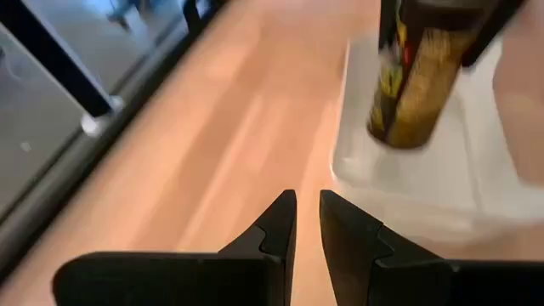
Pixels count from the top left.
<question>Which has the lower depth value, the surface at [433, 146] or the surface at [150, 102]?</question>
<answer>surface at [433, 146]</answer>
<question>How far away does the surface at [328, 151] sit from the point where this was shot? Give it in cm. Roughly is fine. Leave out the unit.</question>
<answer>30</answer>
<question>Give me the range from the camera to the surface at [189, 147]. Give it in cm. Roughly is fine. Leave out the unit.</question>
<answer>33</answer>
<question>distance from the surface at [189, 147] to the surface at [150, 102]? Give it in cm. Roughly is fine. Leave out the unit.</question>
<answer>11</answer>
